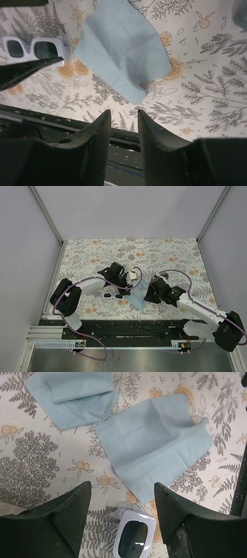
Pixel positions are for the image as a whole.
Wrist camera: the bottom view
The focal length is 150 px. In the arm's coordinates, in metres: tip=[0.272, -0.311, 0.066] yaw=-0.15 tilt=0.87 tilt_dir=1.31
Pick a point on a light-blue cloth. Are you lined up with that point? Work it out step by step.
Light-blue cloth: pixel (154, 446)
Spot straight below the gripper: (117, 480)
Offset right in the image ≈ 0.051 m
Offset up in the image ≈ 0.047 m
Image right, in the arm's axes = (cos(yaw), sin(yaw)) = (cos(-0.15), sin(-0.15)) = (0.989, -0.149)
Image up, in the arm's axes = (-sin(yaw), cos(yaw)) = (0.149, 0.989)
Move = offset right × image right + offset up × image up = 0.051 × (0.989, -0.149) + 0.047 × (0.149, 0.989) = (0.057, 0.039) m
New position = tip + move = (0.272, -0.311) + (0.057, 0.039) = (0.329, -0.272) m
Length of the move = √(0.057² + 0.039²) = 0.069 m
Lined up (within 0.02 m)? 0.069 ≥ 0.02, so no
